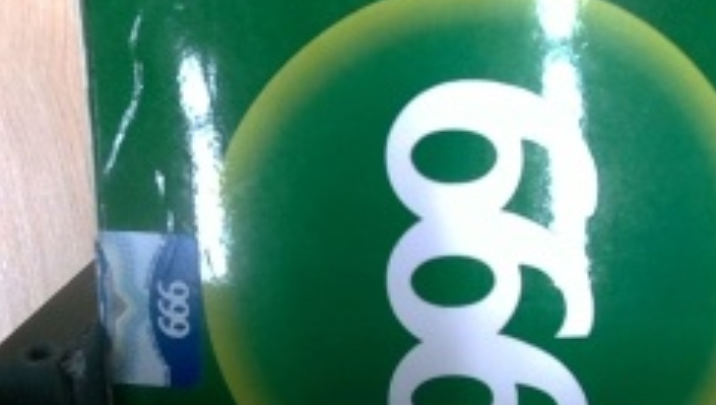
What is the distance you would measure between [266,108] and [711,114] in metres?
0.045

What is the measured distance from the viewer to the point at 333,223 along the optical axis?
0.069 metres

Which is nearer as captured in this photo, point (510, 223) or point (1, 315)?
point (510, 223)

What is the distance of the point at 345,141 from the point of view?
68 millimetres

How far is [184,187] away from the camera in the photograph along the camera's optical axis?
6.9cm

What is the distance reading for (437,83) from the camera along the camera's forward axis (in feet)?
0.219

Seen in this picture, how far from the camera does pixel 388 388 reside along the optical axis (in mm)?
71

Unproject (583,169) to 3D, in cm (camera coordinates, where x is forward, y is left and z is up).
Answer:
(6.7, -2.3, 0.3)

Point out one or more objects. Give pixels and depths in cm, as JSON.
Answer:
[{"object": "green box", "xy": [482, 229], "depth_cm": 6.8}]

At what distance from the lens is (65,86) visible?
17.9 cm

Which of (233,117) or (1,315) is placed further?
(1,315)

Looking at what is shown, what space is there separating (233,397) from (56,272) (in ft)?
0.429

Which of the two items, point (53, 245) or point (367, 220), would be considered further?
point (53, 245)

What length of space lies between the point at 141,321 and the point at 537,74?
49 mm

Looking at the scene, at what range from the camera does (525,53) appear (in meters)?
0.066

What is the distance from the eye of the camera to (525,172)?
68 mm

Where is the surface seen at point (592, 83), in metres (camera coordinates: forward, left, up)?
(0.066, -0.024, 0.012)

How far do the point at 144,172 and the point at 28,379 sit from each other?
23 mm
